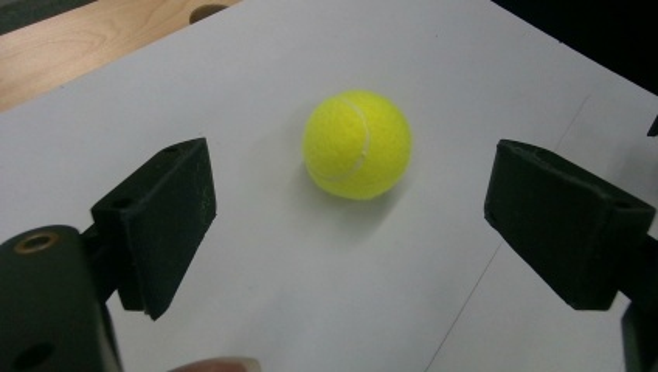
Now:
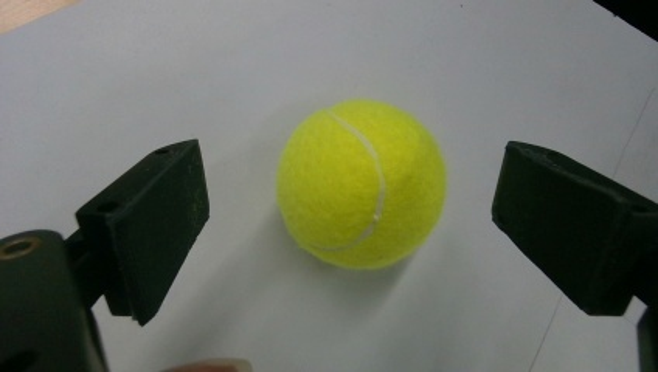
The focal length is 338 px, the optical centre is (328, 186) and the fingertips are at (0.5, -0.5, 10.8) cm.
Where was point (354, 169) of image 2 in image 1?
[351, 124]
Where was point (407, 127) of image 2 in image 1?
[383, 103]
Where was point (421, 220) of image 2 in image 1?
[393, 158]
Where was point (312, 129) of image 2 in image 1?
[326, 105]
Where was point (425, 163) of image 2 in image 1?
[394, 123]
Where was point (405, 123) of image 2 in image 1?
[382, 100]
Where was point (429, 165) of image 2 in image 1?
[396, 124]
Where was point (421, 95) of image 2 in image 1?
[403, 98]
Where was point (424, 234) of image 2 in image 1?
[397, 169]
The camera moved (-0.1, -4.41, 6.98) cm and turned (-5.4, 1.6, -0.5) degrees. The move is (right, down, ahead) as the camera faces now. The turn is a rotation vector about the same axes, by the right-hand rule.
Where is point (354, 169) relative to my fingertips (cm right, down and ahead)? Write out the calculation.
Match in image 1: (351, 124)
Lens distortion: small
Corrected for the turn = (351, 124) rotated by (5.4, -1.6, 0.5) degrees = (343, 91)
Parallax in y = 91 - 169 = -78 px
Pixels from centre = 91 - 186 = -95 px
Depth = (focal length · move down - pixels from centre · move ahead) / parallax = (338 · (-4.41) - (-95) · 6.98) / (-78) = (-1490.58 - (-663.1)) / (-78) = -827.48 / (-78) = 10.6 cm
Right of the camera = (x - centre x) · depth / focal length = (354 - 328) · 10.6 / 338 = 0.8 cm
Down from the camera = (y - centre y) · depth / focal length = (169 - 186) · 10.6 / 338 = -0.5 cm
From the fingertips = (right, down, depth) - fingertips = (0.8, -0.5, 10.6) - (0.5, -0.5, 10.8) = (0.3, 0.0, -0.2) cm
Between the fingers? yes
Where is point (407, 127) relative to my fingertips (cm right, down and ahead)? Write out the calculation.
Match in image 1: (383, 103)
Lens distortion: small
Corrected for the turn = (383, 103) rotated by (5.4, -1.6, 0.5) degrees = (376, 69)
Parallax in y = 69 - 127 = -58 px
Pixels from centre = 69 - 186 = -117 px
Depth = (focal length · move down - pixels from centre · move ahead) / parallax = (338 · (-4.41) - (-117) · 6.98) / (-58) = (-1490.58 - (-816.66)) / (-58) = -673.92 / (-58) = 11.6 cm
Right of the camera = (x - centre x) · depth / focal length = (407 - 328) · 11.6 / 338 = 2.7 cm
Down from the camera = (y - centre y) · depth / focal length = (127 - 186) · 11.6 / 338 = -2.0 cm
From the fingertips = (right, down, depth) - fingertips = (2.7, -2.0, 11.6) - (0.5, -0.5, 10.8) = (2.2, -1.5, 0.8) cm
Between the fingers? maybe
